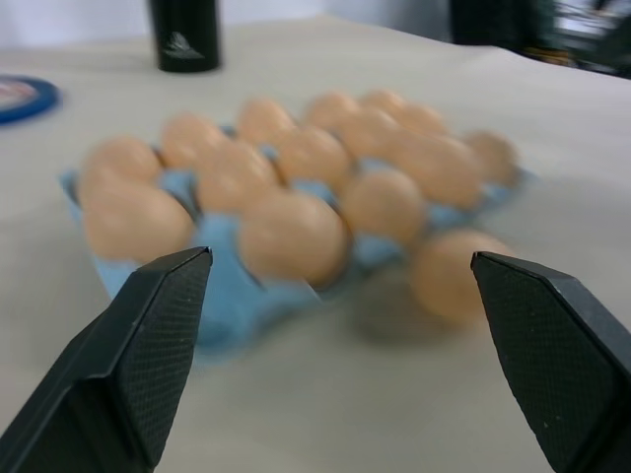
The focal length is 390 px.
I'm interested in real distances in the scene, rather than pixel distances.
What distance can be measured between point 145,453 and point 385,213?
0.132m

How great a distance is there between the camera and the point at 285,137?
0.208m

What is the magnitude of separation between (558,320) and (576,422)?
0.66 inches

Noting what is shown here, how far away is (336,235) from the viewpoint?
0.161m

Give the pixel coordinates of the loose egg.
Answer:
(455, 277)

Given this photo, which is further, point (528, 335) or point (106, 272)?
point (106, 272)

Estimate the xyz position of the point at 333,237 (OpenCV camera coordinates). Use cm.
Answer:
(0.8, 0.0, 15.8)

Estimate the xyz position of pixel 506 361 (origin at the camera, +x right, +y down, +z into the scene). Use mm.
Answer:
(43, 28, 86)

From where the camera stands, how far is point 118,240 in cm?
15.4

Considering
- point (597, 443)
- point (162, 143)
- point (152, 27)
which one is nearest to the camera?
point (597, 443)

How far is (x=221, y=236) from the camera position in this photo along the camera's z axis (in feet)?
0.520

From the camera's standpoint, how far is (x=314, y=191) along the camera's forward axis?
187mm

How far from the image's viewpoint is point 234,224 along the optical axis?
6.48 inches

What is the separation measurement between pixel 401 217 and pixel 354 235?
0.023 meters

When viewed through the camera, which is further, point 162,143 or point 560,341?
point 162,143

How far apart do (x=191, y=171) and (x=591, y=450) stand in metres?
0.181

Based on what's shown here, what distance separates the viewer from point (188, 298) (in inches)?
3.37

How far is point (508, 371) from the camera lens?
0.085m

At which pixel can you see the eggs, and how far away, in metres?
[297, 236], 0.150 metres
